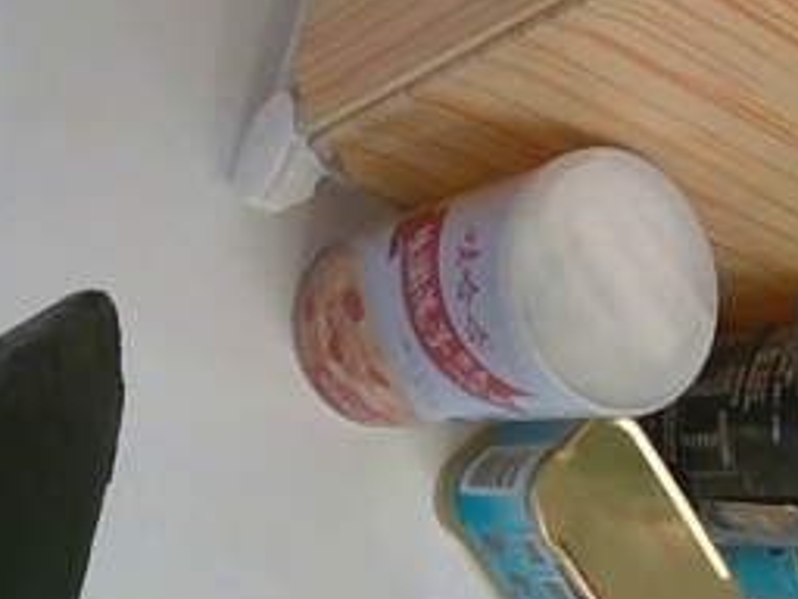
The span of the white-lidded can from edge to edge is 6.1 centimeters.
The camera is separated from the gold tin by 36.8 centimeters.
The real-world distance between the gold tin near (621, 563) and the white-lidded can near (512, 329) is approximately 12.3 centimeters.
